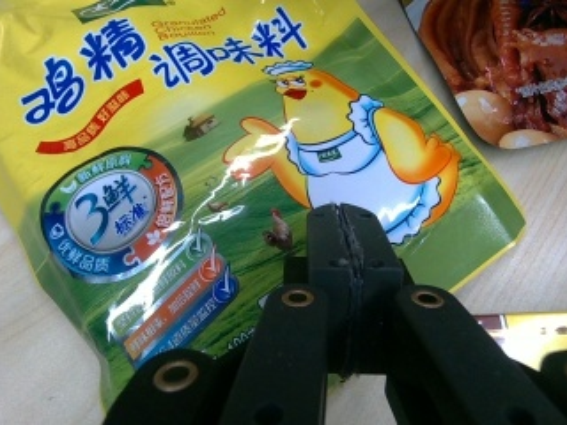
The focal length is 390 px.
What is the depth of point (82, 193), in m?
0.113
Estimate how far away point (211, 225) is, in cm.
10.8
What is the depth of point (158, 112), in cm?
12.1
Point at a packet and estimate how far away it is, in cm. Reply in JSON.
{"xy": [160, 123], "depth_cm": 12.0}
